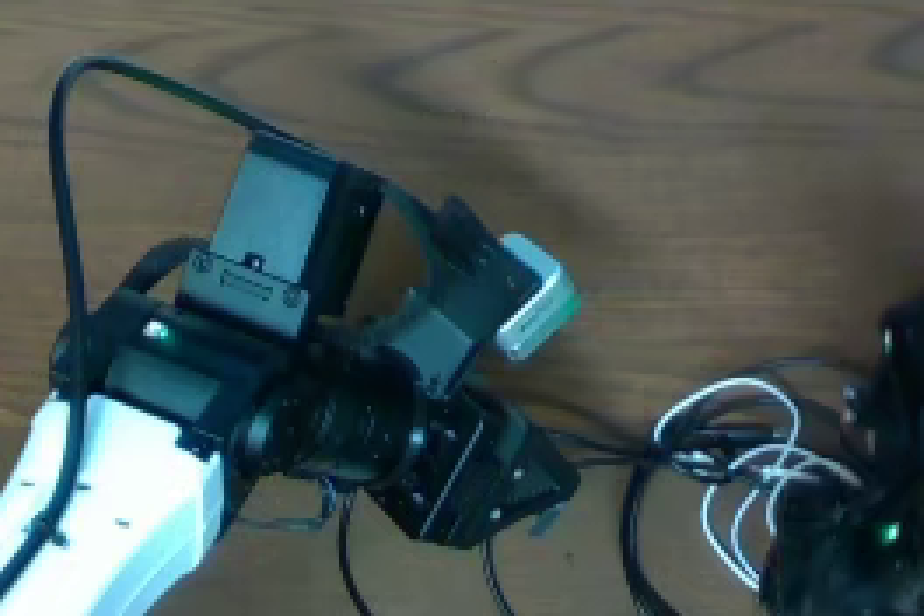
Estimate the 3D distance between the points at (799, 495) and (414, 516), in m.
0.21
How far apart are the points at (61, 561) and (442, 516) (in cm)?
22.1
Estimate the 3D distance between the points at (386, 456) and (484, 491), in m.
0.05
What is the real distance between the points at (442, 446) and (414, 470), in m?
0.02
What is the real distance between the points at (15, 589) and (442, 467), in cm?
23.7
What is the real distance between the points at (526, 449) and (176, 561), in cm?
19.6
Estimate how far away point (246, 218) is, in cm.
59.5
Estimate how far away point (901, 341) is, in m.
0.69
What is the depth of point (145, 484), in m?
0.51
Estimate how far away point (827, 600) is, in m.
0.75
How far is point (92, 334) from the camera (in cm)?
55.0
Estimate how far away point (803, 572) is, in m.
0.77
